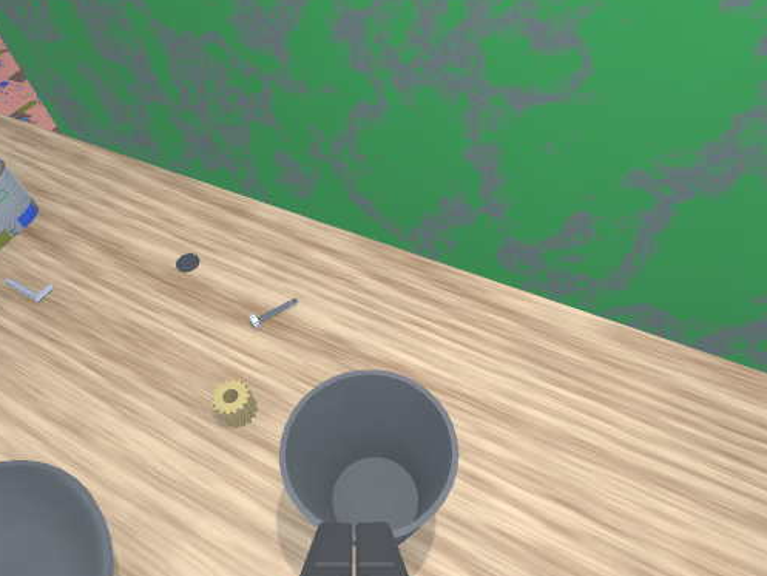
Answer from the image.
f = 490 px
How deep is the bolt near (270, 312) relative to the fingertips, in the gripper's pointing direction? Use a full sentence. Answer: For the fingertips to be even with the bolt near (270, 312), the arm must advance 267 millimetres.
Would the gripper still be short of the coin near (187, 263) after advancing 170 millimetres in the direction it points? Answer: Yes.
Which way to the hex key near (28, 291) from the tool tip, left or right? Use a full sentence. Answer: Aligning the TCP with the hex key near (28, 291) requires a shift to the left.
Distance the end effector must still advance to draw even with the cup near (369, 453)? Use a full sentence. Answer: The cup near (369, 453) lies ahead of the gripper tips, along the gripper axis, by 191 millimetres.
how do i move the hand so it points straight at the coin near (187, 263), left/right and up/down
Use a full sentence. Answer: Aiming the tool tip at the coin near (187, 263) without moving forward requires 142 millimetres left and 98 millimetres up.
